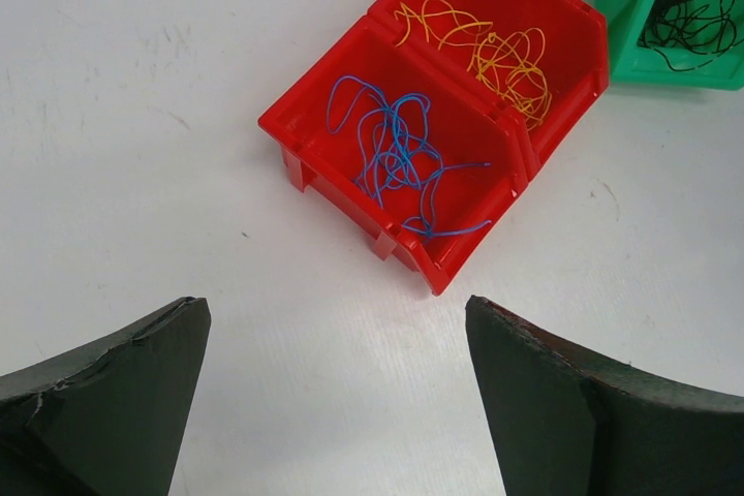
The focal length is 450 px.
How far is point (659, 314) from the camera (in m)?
0.37
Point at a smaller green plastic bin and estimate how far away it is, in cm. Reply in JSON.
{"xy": [639, 66], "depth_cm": 38.0}
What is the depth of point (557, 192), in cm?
39.2
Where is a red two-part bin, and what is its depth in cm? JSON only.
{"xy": [477, 129], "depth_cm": 33.3}
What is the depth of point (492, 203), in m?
0.35
